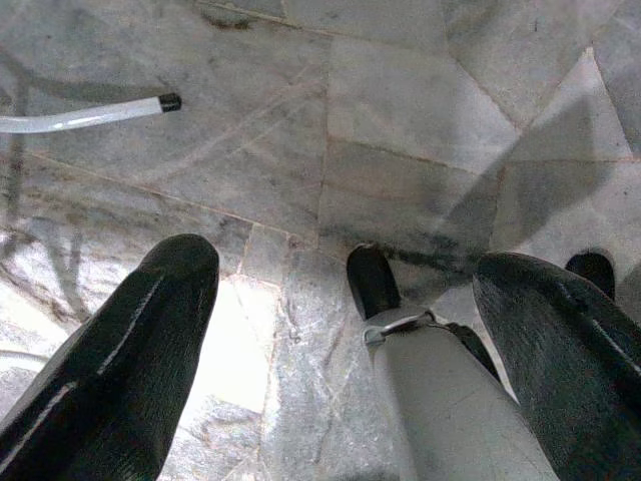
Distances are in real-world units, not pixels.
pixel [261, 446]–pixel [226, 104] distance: 560 mm
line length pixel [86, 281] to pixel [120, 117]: 283 mm
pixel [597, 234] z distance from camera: 618 mm
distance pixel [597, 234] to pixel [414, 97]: 349 mm
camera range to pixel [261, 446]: 676 mm
